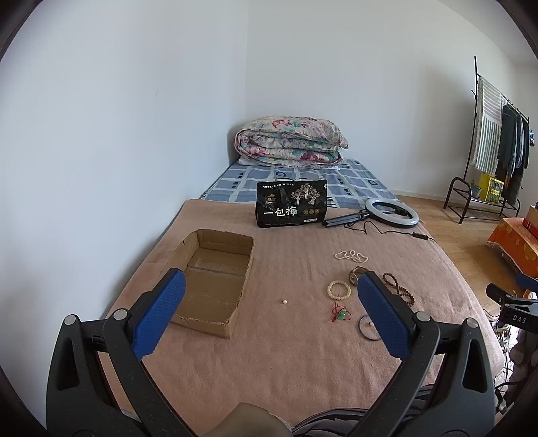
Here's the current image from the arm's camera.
width of the black snack bag	6.0 inches
the folded quilt depth (from camera)	50.5 inches
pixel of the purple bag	no purple bag in this image
